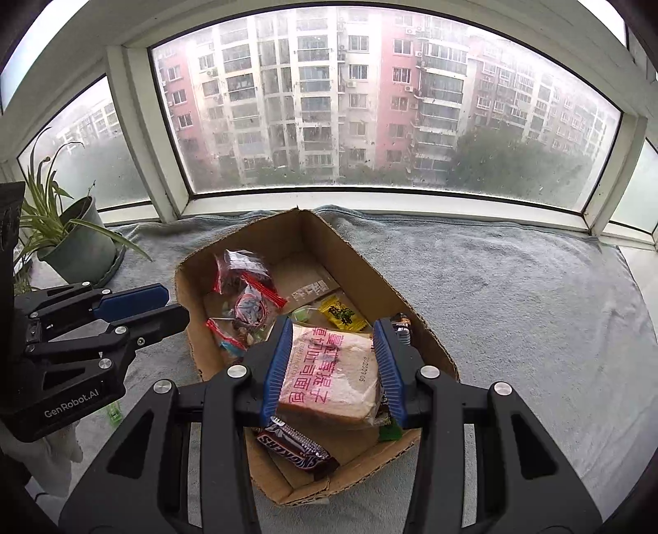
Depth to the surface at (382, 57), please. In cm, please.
23.4cm
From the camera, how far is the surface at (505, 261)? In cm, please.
30.4cm
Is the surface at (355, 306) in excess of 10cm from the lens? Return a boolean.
True
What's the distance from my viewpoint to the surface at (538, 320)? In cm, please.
23.7cm
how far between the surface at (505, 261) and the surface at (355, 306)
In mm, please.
233mm
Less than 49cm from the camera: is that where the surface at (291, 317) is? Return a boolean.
True
